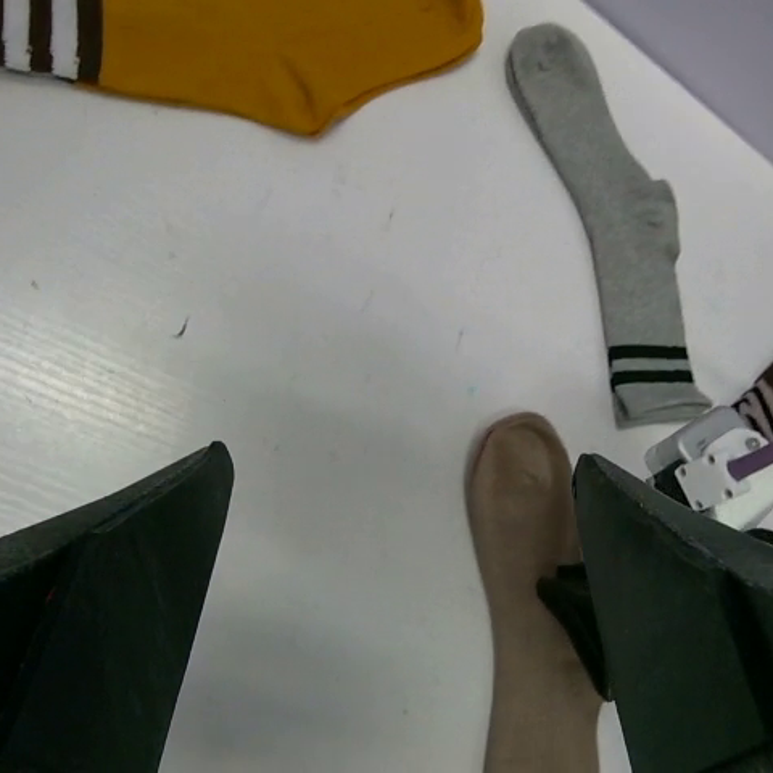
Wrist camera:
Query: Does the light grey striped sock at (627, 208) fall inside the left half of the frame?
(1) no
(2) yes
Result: 1
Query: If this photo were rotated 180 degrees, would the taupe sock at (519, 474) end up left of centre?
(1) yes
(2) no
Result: 1
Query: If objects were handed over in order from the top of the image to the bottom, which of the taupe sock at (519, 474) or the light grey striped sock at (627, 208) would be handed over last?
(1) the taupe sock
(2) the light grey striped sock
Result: 1
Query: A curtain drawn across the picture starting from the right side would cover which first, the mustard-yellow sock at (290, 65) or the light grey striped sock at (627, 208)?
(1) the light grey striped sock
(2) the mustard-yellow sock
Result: 1
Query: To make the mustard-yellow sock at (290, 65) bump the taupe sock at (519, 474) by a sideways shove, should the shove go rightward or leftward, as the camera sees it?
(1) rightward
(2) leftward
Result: 1
